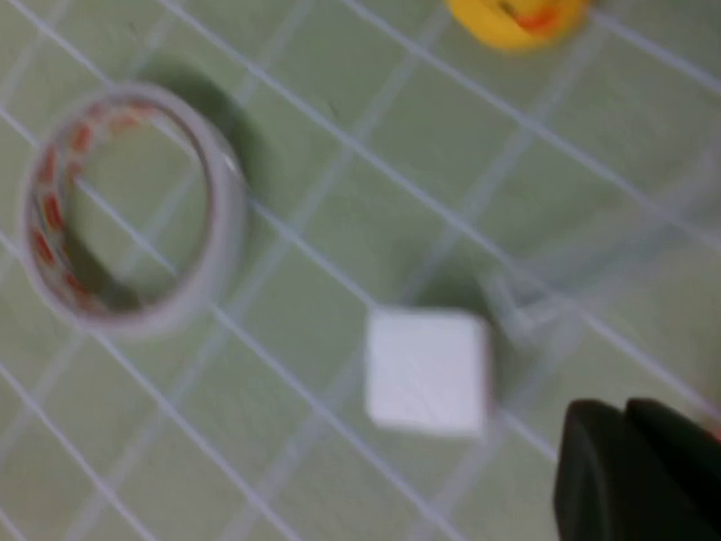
### Standing equally far from each, which of the tape roll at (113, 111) or the white charger would call for the shorter focal length to fill the shot?
the tape roll

### After a horizontal flip of the picture, which one should I tell a viewer is the rightmost, the tape roll or the white charger?
the tape roll

### After turning this image 90 degrees to the left, is the tape roll in the bottom or top half?
bottom

### To fill a windowsill from end to end, which would you need a smaller number of, the tape roll or the white charger?
the tape roll

